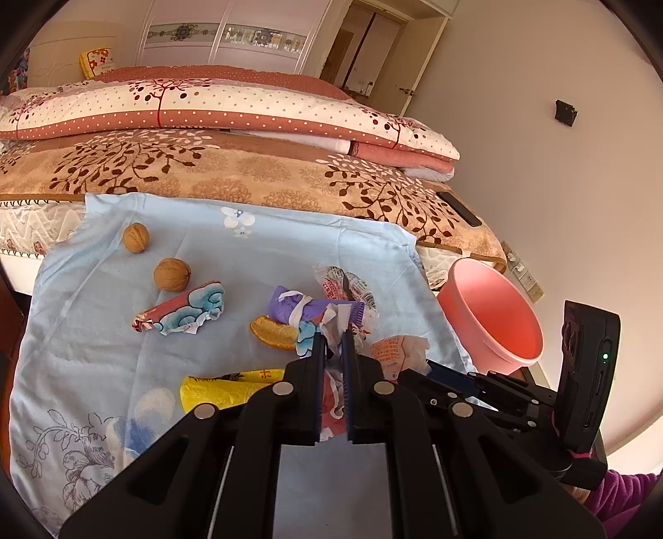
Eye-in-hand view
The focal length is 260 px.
(1) Tell me the distance from the viewpoint to the spot at pixel [541, 241]. Tell me briefly.
Solution: Somewhere near 41.3 inches.
(2) Tell me: the spot at pixel [330, 169] or the spot at pixel [491, 404], which is nearer the camera? Tell me briefly.
Solution: The spot at pixel [491, 404] is nearer.
(3) I need to know which of the spot at pixel [506, 401] and the spot at pixel [286, 55] is farther from the camera. Tell me briefly.
Solution: It would be the spot at pixel [286, 55].
(4) The spot at pixel [405, 343]: more than 13 inches from the lens or not?
Solution: no
(5) How much distance separates the camera from the spot at pixel [500, 389]? Tell me briefly.
Solution: About 6.0 inches.
